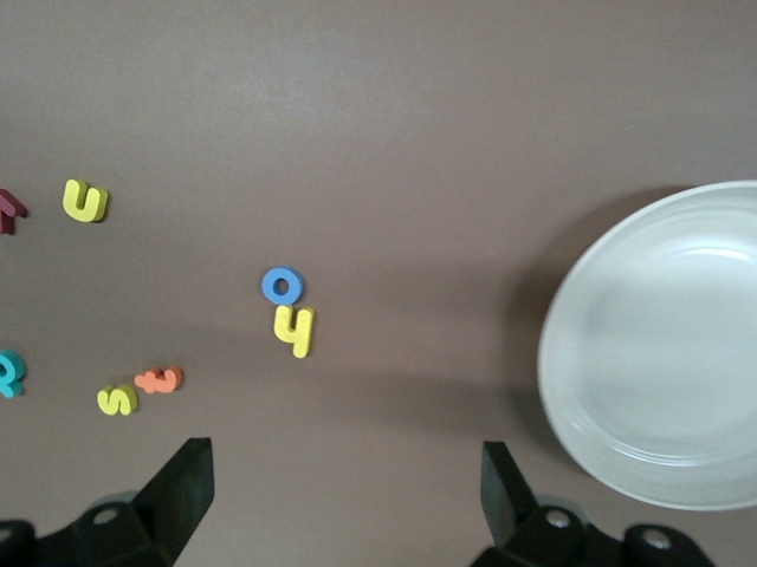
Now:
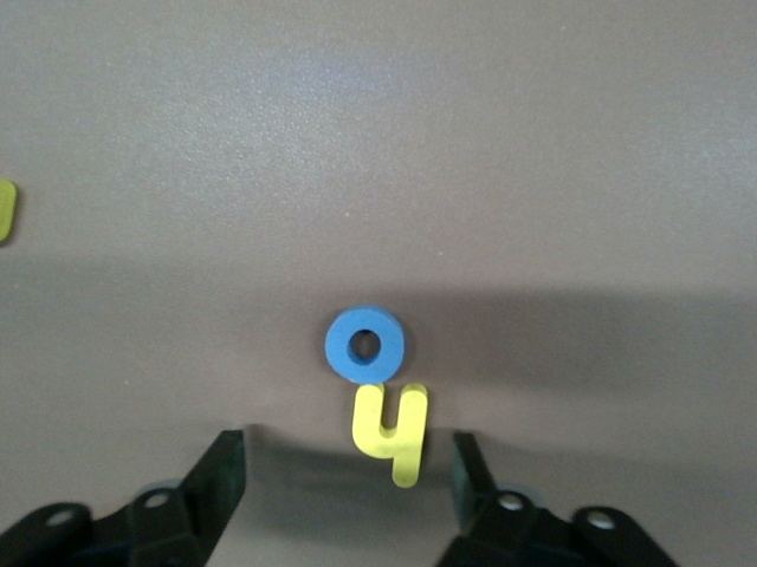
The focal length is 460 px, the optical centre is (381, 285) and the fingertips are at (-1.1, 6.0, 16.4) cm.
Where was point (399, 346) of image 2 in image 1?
[298, 288]
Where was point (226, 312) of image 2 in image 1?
[213, 264]
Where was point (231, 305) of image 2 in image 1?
[216, 261]
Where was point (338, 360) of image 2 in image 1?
[268, 293]
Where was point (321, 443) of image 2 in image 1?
[257, 331]
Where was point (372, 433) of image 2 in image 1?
[284, 329]
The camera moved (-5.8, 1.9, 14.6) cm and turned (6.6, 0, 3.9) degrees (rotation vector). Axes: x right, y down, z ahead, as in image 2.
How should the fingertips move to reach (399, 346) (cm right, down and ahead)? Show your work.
In image 1: (298, 288)
Lens distortion: small
Corrected for the turn = (298, 288) rotated by (-6.6, 0, -3.9) degrees = (300, 347)
Disparity in x = 300 − 399 = -99 px
Pixels from centre = 300 − 381 = -81 px
Depth = (focal length × move right − pixels from centre × move ahead) ÷ disparity = (460 × (-5.8) − (-81) × 14.6) ÷ (-99) = (-2668 − (-1182.6)) ÷ (-99) = -1485.4 ÷ (-99) = 15.0 cm
Right of the camera = (x − centre x) × depth ÷ focal length = (399 − 381) × 15.0 ÷ 460 = 0.6 cm
Down from the camera = (y − centre y) × depth ÷ focal length = (346 − 285) × 15.0 ÷ 460 = 2.0 cm
Offset = (right, down, depth) − fingertips = (0.6, 2.0, 15.0) − (-1.1, 6.0, 16.4) = (1.7, -4.0, -1.4) cm
Between the fingers? no
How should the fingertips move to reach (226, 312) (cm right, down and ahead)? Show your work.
In image 1: (213, 264)
Lens distortion: small, but the parallax is too slight for a reliable depth
Estimated depth ≈ 15.5 cm
Right of the camera = (x − centre x) × depth ÷ focal length = (226 − 381) × 15.5 ÷ 460 = -5.2 cm
Down from the camera = (y − centre y) × depth ÷ focal length = (312 − 285) × 15.5 ÷ 460 = 0.9 cm
Offset = (right, down, depth) − fingertips = (-5.2, 0.9, 15.5) − (-1.1, 6.0, 16.4) = (-4.1, -5.1, -0.9) cm
Between the fingers? no
